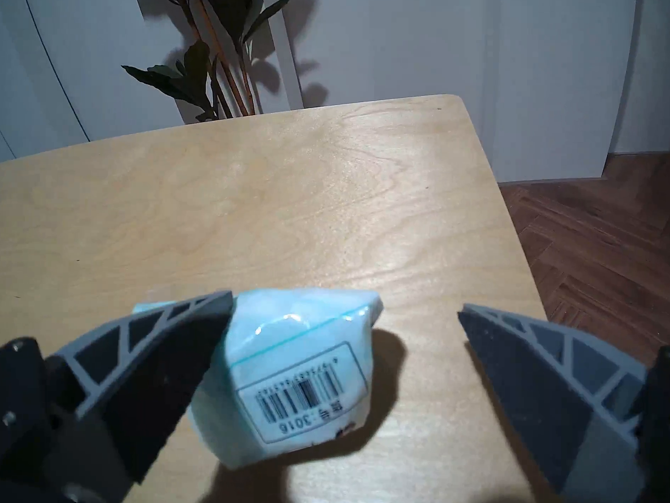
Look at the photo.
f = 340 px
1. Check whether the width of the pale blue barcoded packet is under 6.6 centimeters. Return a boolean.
True
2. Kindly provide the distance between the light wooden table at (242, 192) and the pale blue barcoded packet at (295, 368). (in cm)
18.3 centimeters.
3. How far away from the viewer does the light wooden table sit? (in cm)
25.6 centimeters.
